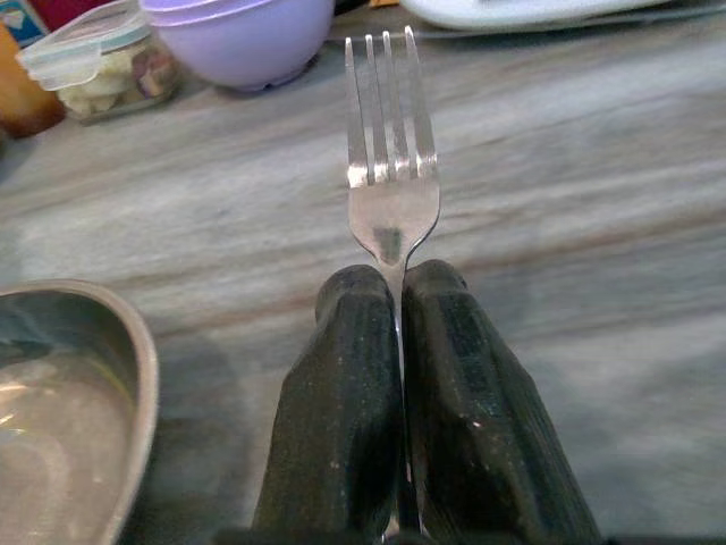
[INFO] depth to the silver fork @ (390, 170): 0.123 m
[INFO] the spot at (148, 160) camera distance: 0.300 m
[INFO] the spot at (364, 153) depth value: 0.127 m
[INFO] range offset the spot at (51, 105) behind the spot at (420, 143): 0.271 m
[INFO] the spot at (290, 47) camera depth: 0.318 m
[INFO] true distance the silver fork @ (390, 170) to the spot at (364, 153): 0.009 m
